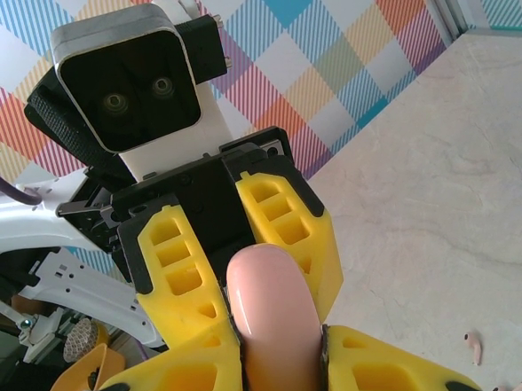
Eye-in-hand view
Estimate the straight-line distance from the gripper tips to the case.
~1.7 cm
